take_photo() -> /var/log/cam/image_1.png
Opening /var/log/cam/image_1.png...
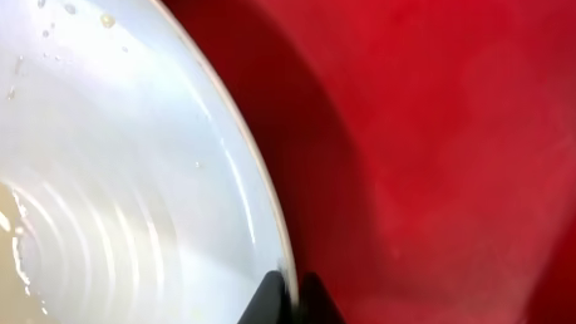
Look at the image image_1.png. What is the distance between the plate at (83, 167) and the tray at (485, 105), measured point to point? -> about 9.4 centimeters
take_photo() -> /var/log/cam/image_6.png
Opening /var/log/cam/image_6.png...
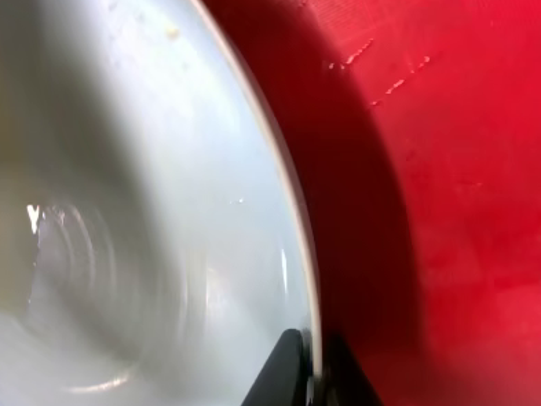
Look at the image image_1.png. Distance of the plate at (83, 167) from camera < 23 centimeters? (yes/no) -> yes
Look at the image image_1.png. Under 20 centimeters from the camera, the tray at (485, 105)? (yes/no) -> yes
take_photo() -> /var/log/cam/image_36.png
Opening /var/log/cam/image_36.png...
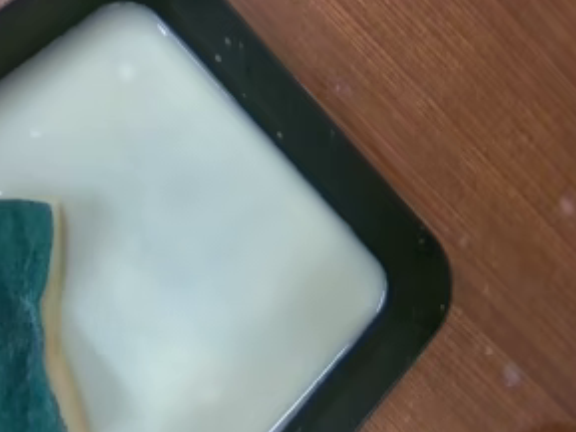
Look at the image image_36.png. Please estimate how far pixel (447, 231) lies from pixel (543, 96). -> about 9.6 centimeters
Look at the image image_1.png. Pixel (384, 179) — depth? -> about 9.2 centimeters
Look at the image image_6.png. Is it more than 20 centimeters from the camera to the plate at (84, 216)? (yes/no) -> no
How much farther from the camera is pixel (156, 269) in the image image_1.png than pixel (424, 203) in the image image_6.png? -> 2.4 centimeters
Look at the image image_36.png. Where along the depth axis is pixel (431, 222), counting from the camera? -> about 30.0 centimeters
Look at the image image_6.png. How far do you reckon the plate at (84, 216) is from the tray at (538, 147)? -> about 10.4 centimeters
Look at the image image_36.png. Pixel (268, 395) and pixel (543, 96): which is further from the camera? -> pixel (543, 96)
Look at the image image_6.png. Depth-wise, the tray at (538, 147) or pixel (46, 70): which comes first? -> the tray at (538, 147)
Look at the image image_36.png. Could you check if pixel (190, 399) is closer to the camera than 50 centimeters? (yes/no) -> yes
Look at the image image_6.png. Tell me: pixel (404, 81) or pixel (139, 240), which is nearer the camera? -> pixel (404, 81)
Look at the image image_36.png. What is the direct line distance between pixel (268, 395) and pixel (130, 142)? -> about 11.4 centimeters
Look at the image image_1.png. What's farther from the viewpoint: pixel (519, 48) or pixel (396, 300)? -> pixel (396, 300)
